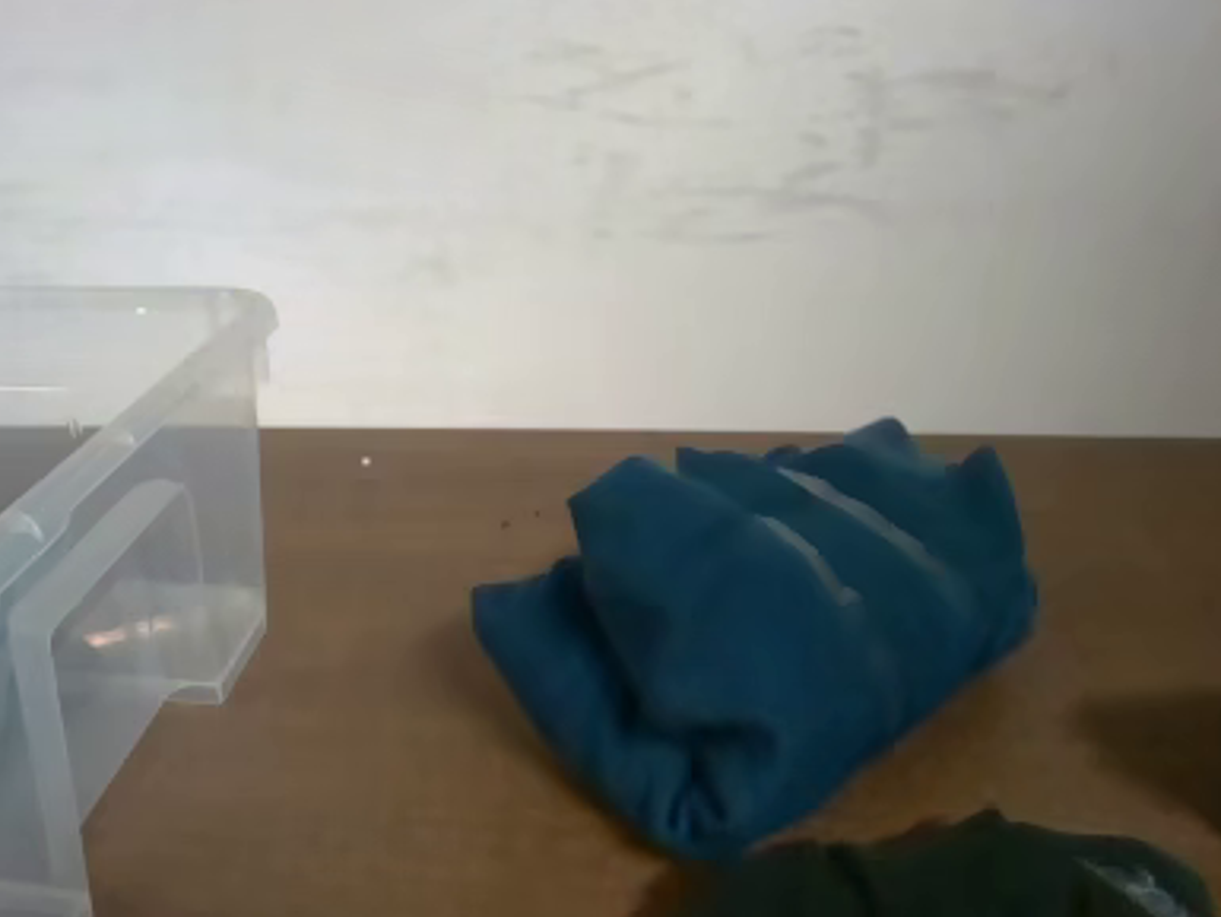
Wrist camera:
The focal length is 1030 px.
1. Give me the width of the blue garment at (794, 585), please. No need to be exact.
11cm
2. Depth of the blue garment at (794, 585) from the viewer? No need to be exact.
31cm
